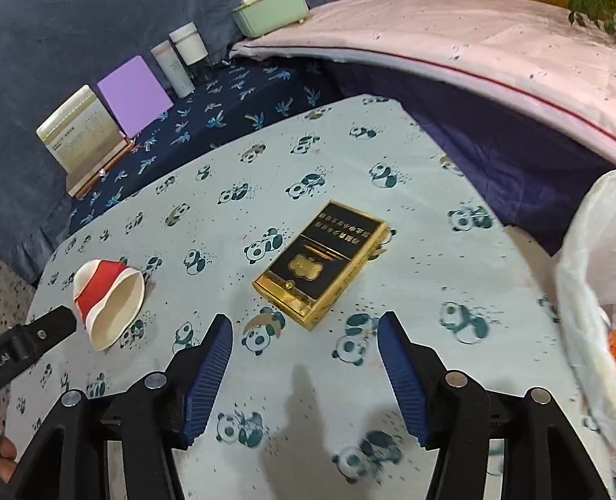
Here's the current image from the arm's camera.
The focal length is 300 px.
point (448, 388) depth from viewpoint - 2.8 inches
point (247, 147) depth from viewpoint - 14.6 inches
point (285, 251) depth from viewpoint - 9.0 inches
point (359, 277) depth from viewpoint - 8.2 inches
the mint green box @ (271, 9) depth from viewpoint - 24.4 inches
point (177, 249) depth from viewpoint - 11.7 inches
